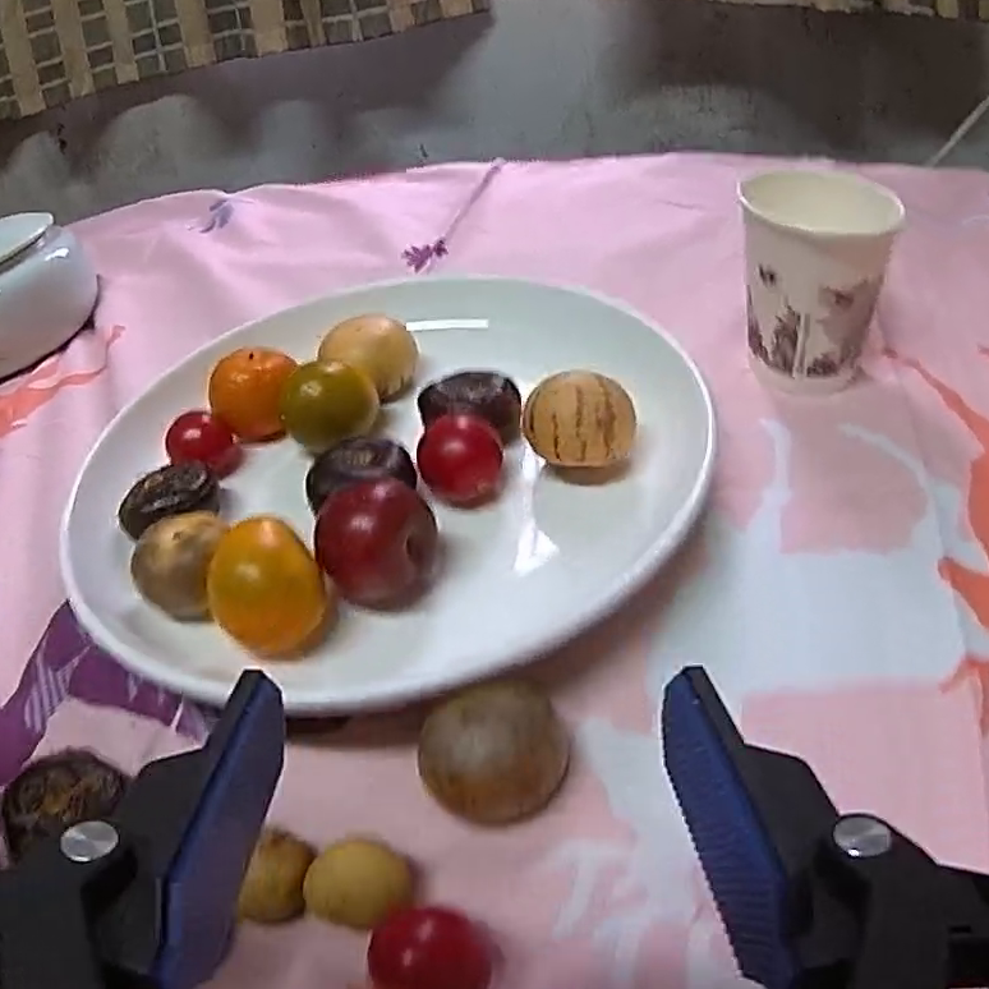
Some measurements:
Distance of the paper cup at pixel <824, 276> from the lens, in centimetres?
Relative to the camera, the paper cup at pixel <824, 276> sits at a depth of 27.8 centimetres.
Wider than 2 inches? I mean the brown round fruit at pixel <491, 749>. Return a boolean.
false
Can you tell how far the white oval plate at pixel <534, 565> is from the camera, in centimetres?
The distance from the camera to the white oval plate at pixel <534, 565> is 26.7 centimetres.
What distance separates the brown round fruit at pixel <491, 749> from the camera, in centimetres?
From the lens, the brown round fruit at pixel <491, 749> is about 19.4 centimetres away.
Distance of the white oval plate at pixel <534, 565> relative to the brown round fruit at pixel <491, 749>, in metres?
The white oval plate at pixel <534, 565> lies at a distance from the brown round fruit at pixel <491, 749> of about 0.085 metres.
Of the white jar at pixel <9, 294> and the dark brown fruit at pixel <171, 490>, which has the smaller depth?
Of the white jar at pixel <9, 294> and the dark brown fruit at pixel <171, 490>, the camera is closer to the dark brown fruit.
